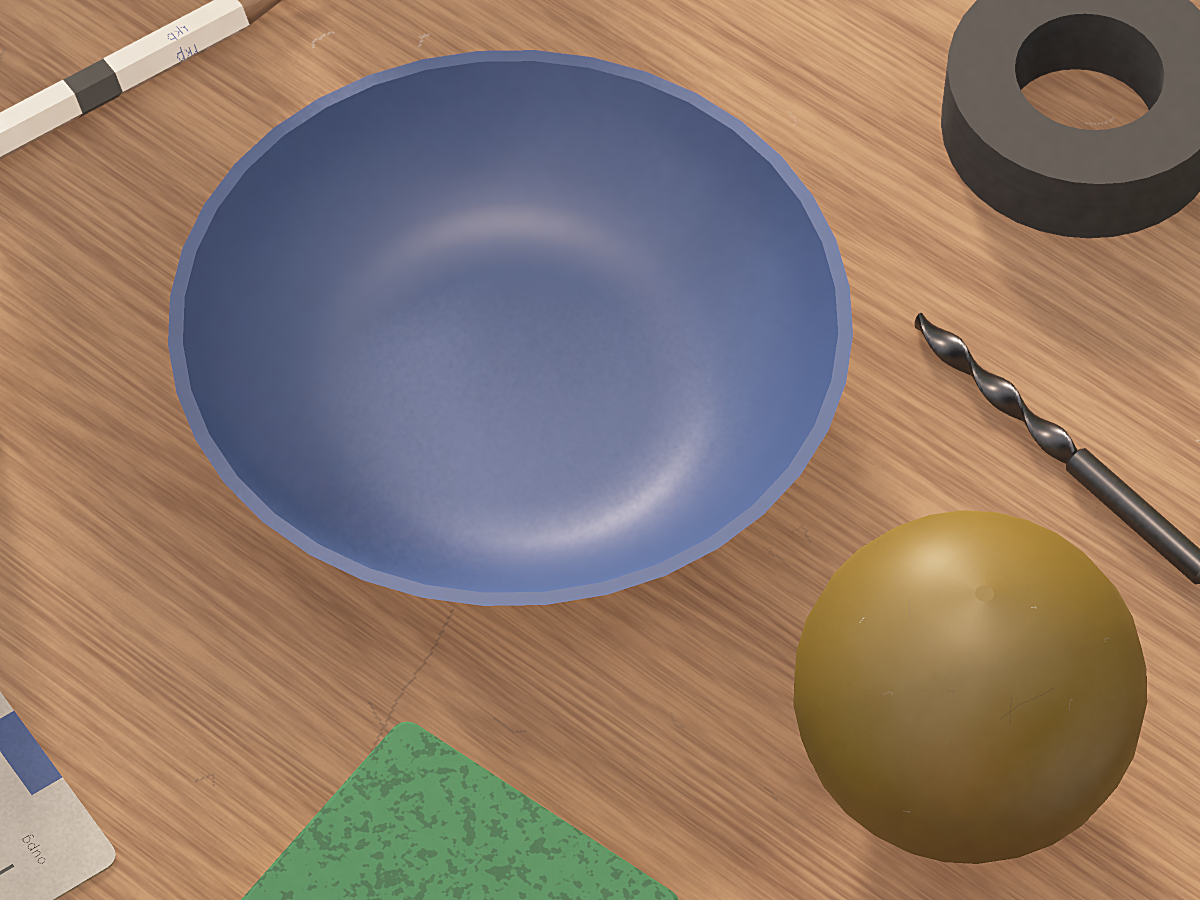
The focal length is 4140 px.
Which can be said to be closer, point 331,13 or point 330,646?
point 330,646

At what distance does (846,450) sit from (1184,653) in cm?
8.2

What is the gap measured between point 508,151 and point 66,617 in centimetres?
14.0

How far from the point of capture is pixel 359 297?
2.853ft

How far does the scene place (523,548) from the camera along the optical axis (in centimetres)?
83.3

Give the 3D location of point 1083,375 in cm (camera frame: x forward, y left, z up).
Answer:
(86.6, -10.1, 1.6)

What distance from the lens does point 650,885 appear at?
0.755 m

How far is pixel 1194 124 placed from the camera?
2.883 ft

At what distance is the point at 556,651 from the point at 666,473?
0.046m

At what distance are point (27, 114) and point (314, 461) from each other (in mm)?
110

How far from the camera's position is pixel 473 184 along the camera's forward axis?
2.888ft

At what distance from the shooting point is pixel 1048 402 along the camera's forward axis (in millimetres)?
862

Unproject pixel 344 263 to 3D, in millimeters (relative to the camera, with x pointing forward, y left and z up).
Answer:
(871, 54, 39)

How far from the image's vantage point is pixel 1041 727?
2.471 ft

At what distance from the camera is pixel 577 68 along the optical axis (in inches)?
34.44

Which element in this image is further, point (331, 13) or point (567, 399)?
point (331, 13)

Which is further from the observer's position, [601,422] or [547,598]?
[601,422]
